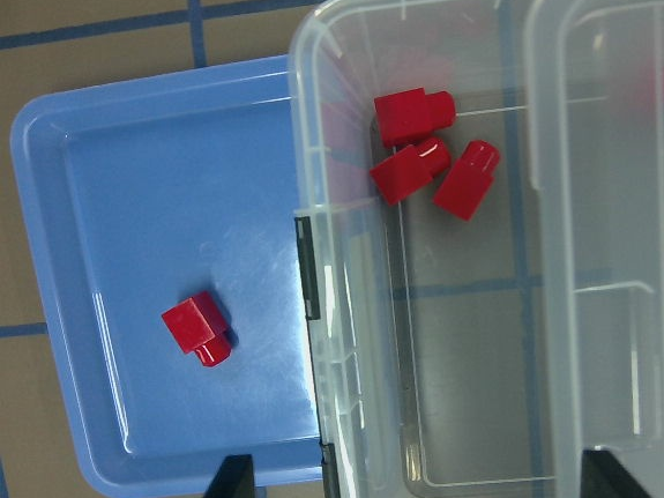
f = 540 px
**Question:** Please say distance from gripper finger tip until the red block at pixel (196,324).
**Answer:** About 11.9 inches.

